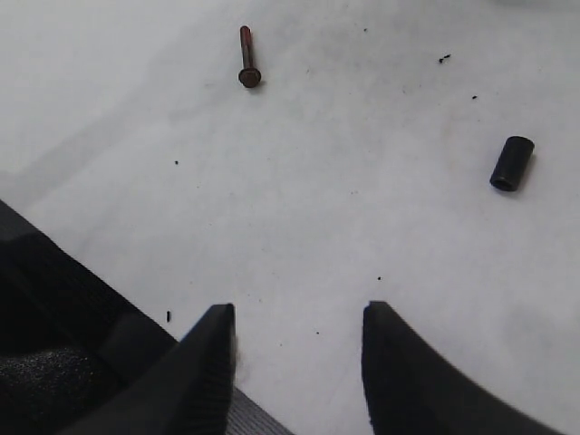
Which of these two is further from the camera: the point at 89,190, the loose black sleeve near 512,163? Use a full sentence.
Between the point at 89,190 and the loose black sleeve near 512,163, the object deeper in the scene is the point at 89,190.
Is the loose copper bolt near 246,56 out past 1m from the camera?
No
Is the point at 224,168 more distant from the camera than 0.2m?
Yes
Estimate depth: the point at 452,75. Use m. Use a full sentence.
The point at 452,75 appears at a camera distance of 0.344m.
